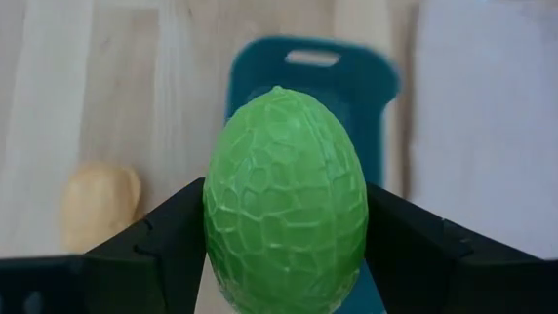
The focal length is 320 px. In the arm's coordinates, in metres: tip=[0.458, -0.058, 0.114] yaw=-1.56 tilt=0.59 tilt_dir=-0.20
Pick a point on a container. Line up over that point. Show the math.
Container: at (372, 74)
Where the gripper would land: (287, 196)
Gap right in the picture ≈ 0.074 m
Gap up in the picture ≈ 0.081 m
Picture right, in the arm's axes = (cos(yaw), sin(yaw)) = (cos(-1.56), sin(-1.56)) = (0.011, -1.000)
Picture up, in the arm's axes = (-sin(yaw), cos(yaw)) = (1.000, 0.011)
Move = gap right × picture right + gap up × picture up = 0.074 × (0.011, -1.000) + 0.081 × (1.000, 0.011) = (0.082, -0.073) m
Target = tip + move = (0.458, -0.058) + (0.082, -0.073) = (0.540, -0.131) m
Distance to move = √(0.082² + (-0.073)²) = 0.110 m
Lined up before the move (within 0.02 m)? 0.110 ≥ 0.02, so no
